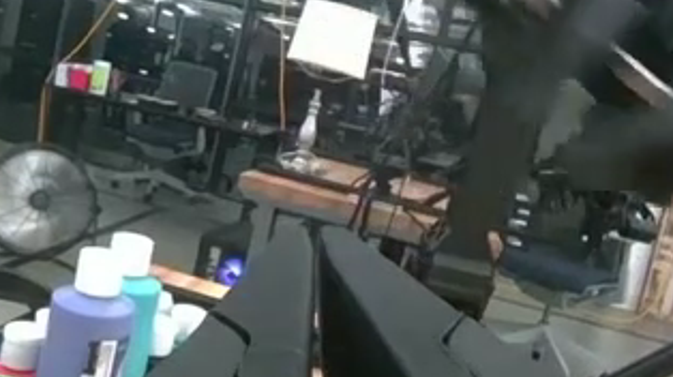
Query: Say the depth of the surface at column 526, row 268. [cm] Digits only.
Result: 285.8
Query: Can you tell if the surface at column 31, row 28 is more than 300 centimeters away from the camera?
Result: Yes.
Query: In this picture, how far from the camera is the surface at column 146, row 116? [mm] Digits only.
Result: 4457
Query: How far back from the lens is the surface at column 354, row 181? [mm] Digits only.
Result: 2236
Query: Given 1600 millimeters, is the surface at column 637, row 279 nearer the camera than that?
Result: No.
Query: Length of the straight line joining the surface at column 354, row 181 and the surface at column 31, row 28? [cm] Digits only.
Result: 317.7
